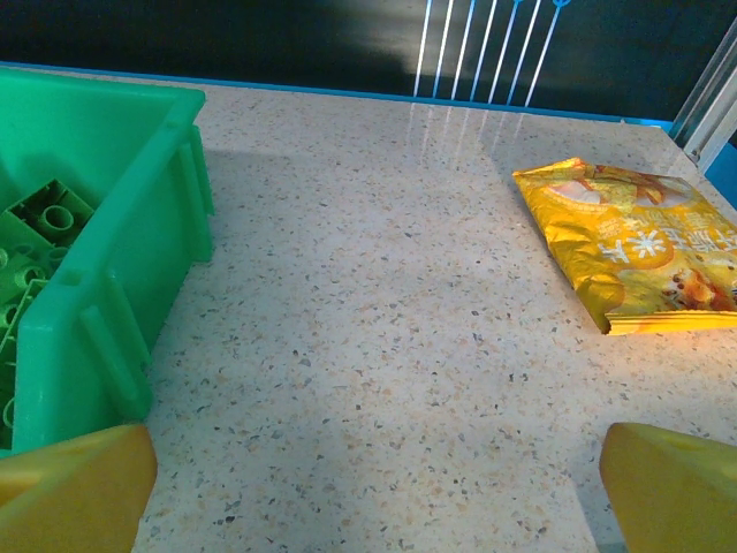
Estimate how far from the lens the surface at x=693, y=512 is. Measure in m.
0.069
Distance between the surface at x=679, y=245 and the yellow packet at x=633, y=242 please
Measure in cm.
2.3
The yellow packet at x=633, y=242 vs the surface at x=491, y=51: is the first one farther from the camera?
no
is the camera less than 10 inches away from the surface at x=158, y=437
yes
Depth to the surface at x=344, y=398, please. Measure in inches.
7.6
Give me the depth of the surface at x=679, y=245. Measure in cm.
24.3
